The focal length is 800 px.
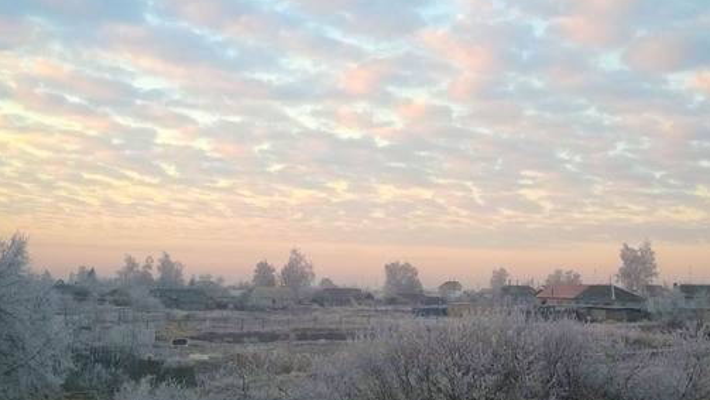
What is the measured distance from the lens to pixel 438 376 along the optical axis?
40.8 ft

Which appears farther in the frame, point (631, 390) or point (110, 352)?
point (110, 352)

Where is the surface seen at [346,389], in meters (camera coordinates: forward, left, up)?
(12.69, 0.13, -2.99)

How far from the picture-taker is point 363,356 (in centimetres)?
1285

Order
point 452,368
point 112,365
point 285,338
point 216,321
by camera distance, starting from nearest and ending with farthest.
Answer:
point 452,368, point 112,365, point 285,338, point 216,321

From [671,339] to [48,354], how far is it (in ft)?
36.1

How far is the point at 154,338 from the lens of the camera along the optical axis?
1834 inches

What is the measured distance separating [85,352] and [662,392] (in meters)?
21.3

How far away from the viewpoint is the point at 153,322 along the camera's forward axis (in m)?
64.9

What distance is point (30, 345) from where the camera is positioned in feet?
45.9

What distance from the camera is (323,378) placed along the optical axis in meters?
13.1

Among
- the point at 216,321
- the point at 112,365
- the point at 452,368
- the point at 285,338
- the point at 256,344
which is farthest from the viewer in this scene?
the point at 216,321

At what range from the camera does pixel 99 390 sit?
84.9ft

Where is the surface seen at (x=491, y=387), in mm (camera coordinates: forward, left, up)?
(12479, -2157, -2958)

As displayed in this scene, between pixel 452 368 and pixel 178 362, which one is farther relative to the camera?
pixel 178 362

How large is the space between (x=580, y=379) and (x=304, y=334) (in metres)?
47.8

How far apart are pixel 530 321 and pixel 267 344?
3623 centimetres

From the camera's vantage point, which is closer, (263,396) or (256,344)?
(263,396)

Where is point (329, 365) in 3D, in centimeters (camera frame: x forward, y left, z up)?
(1318, 41, -271)

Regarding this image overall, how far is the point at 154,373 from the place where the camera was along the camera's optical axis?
86.7 ft

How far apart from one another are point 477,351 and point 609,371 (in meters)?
2.19

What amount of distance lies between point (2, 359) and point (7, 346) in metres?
0.22

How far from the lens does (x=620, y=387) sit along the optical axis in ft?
41.2
